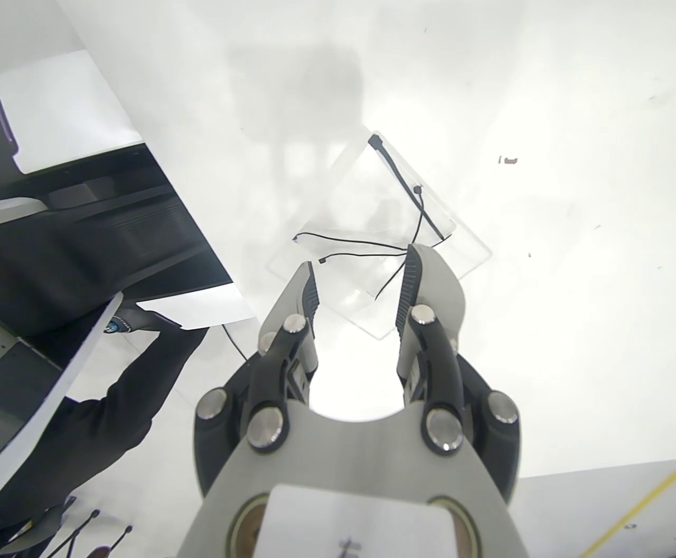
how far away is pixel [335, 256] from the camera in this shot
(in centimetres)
approximately 17.7 centimetres

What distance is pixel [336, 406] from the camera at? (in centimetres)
approximately 27.0 centimetres

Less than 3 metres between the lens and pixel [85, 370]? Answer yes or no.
yes

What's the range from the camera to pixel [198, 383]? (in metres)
approximately 1.277 metres

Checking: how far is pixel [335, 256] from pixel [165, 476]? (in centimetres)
approximately 280.3 centimetres

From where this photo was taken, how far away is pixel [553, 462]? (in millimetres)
approximately 357 millimetres

